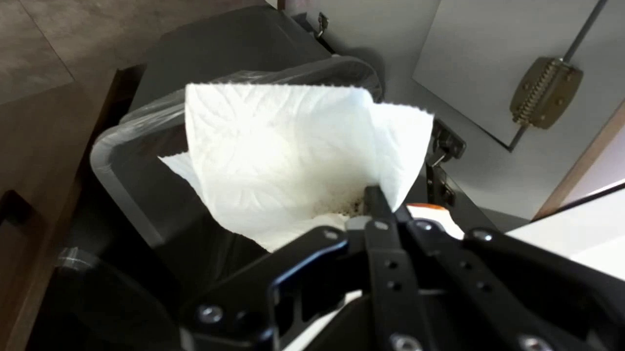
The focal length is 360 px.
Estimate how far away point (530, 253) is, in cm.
11.0
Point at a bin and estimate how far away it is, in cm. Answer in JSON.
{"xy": [130, 204], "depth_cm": 50.1}
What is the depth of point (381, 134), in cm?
16.1
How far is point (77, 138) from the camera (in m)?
0.592
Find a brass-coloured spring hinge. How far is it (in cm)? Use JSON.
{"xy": [545, 92], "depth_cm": 27.7}
